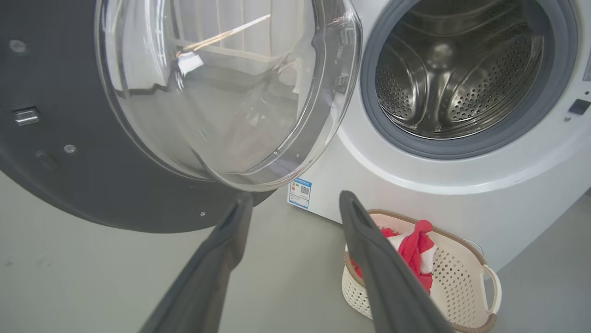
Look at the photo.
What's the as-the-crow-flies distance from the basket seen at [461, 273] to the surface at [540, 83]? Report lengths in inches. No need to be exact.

The straight-line distance between the basket seen at [461, 273] and the surface at [540, 83] is 17 inches.

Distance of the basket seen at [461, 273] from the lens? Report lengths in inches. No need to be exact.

In camera coordinates, the basket seen at [461, 273] has a depth of 21 inches.

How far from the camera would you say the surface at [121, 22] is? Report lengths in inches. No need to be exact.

The z-distance from the camera to the surface at [121, 22] is 7 inches.

